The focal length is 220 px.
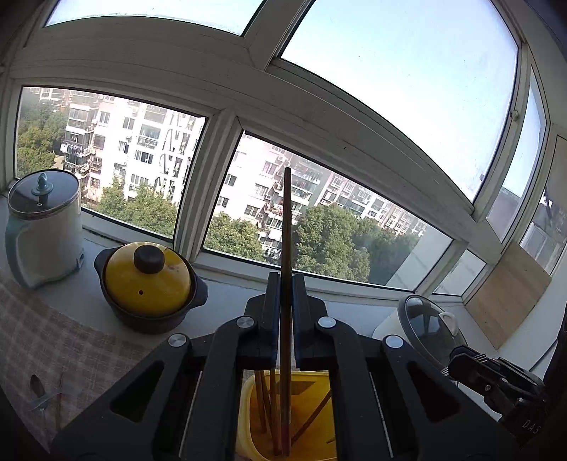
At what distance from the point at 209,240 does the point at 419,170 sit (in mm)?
501

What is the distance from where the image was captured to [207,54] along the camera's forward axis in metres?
0.241

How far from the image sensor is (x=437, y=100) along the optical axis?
0.401 m

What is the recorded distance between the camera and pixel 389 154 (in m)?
0.379

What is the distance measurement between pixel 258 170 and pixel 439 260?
0.789 metres

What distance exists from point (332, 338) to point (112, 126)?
49.2cm

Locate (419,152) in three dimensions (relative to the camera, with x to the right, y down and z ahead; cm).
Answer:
(34.1, -17.9, 45.3)

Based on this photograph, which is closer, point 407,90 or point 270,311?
point 270,311

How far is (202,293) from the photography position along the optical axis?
0.321m

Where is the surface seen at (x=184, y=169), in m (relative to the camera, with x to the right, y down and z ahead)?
(-0.195, -0.107, 0.389)

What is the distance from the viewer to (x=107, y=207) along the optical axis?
15.18 inches

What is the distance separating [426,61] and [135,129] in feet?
2.222

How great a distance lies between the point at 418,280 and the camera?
2.525 ft

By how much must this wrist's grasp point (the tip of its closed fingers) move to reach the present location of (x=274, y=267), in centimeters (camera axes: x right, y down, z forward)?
(-2.6, 7.8, 42.3)

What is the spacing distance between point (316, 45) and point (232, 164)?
0.964 ft

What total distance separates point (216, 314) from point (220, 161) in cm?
28.6

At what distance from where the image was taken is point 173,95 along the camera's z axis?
0.276m

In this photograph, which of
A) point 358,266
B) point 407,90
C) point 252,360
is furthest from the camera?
point 358,266

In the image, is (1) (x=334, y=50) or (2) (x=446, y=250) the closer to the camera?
(1) (x=334, y=50)

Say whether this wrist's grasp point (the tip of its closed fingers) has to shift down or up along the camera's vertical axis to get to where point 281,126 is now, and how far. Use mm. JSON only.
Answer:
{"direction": "up", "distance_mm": 191}

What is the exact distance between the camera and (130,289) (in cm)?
23.7

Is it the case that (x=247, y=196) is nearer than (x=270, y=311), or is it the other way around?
(x=270, y=311)

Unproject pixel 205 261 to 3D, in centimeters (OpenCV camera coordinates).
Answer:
(-18.1, 8.6, 47.1)

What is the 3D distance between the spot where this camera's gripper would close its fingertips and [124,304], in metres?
0.250

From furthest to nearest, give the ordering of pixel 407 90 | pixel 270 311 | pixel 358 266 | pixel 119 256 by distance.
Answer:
pixel 358 266
pixel 407 90
pixel 119 256
pixel 270 311

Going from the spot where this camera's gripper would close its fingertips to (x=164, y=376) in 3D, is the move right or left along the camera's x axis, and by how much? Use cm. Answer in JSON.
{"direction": "left", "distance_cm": 3.8}

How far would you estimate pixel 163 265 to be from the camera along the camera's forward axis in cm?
29.3
